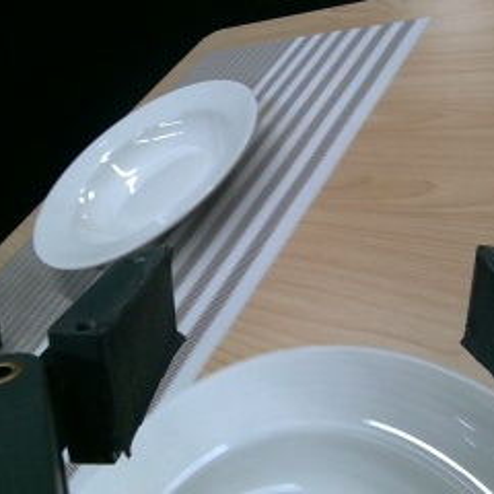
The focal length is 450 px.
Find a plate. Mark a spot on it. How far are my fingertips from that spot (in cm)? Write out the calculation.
Where the fingertips would meet: pixel (320, 281), depth ≈ 11.2 cm
Plate: pixel (153, 165), depth ≈ 40.3 cm
Ahead = object depth − fingertip depth = 40.3 − 11.2 = 29.1 cm
Right of the fingertips ≈ -12.7 cm
Down from the fingertips ≈ -8.3 cm
Total distance = √(ahead² + right² + down²) = √(29.1² + (-12.7)² + (-8.3)²) = 32.8 cm
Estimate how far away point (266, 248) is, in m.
0.288
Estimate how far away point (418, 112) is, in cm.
30.5
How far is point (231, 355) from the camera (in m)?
0.246
